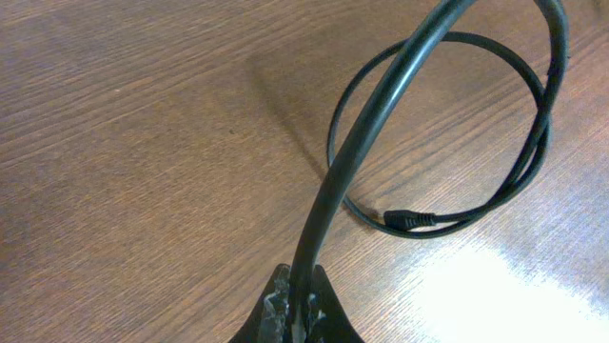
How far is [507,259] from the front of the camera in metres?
0.270

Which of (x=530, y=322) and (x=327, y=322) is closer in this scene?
(x=327, y=322)

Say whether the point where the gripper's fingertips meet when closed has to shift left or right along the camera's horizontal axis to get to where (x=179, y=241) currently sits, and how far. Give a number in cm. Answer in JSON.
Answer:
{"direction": "left", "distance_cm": 8.9}

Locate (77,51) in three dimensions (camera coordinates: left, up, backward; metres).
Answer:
(0.179, 0.094, -0.240)

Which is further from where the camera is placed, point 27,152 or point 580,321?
point 580,321

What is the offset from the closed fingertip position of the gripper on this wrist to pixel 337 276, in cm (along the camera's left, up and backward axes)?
(-2.6, -4.6, -14.1)

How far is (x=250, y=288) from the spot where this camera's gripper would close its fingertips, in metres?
0.141

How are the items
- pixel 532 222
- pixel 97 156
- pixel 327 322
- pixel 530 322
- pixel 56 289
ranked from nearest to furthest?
pixel 327 322 < pixel 56 289 < pixel 97 156 < pixel 530 322 < pixel 532 222

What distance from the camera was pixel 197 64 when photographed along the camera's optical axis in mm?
258

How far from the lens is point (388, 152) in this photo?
0.894ft

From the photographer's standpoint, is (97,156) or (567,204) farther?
(567,204)

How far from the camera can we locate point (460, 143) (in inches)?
11.45

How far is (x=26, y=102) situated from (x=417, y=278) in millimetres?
325

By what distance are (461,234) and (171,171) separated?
9.61 inches

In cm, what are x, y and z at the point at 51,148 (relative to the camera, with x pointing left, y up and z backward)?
(18.1, 1.7, -21.9)

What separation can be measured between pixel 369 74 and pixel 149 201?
217 millimetres

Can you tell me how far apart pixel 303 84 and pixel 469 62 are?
0.183 meters

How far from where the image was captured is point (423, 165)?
0.276 meters

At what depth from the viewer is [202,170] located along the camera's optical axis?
236mm

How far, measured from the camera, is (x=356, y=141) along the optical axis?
0.073m

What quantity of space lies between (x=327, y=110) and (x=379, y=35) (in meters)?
0.103

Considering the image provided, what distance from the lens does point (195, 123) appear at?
245 mm

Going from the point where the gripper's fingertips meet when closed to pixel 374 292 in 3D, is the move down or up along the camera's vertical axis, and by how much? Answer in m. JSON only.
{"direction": "down", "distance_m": 0.059}

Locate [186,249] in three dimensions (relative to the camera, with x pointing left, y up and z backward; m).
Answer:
(0.085, -0.055, -0.220)

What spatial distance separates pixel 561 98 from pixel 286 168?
0.316 m

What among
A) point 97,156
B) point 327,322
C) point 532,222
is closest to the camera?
point 327,322

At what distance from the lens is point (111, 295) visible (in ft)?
0.666
